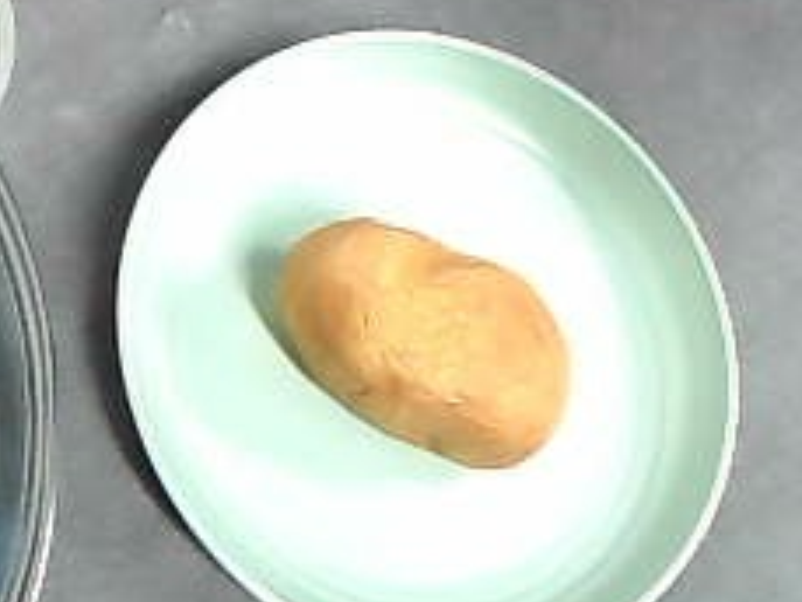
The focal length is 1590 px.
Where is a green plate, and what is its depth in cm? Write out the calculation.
Location: (425, 565)
Edges: (191, 116), (664, 589)
Apparent span = √((664 - 191)² + (589 - 116)²) = 669 px
True span ≈ 20.5 cm
Depth = focal length × true span / apparent span = 1590 × 20.5 / 669 = 48.7 cm
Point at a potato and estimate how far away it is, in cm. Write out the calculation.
Location: (418, 330)
Edges: (280, 281), (565, 399)
Apparent span = √((565 - 280)² + (399 - 281)²) = 308 px
True span ≈ 9.2 cm
Depth = focal length × true span / apparent span = 1590 × 9.2 / 308 = 47.5 cm
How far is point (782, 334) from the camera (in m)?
0.555
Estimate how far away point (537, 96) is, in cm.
52.7
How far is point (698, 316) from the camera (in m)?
0.532
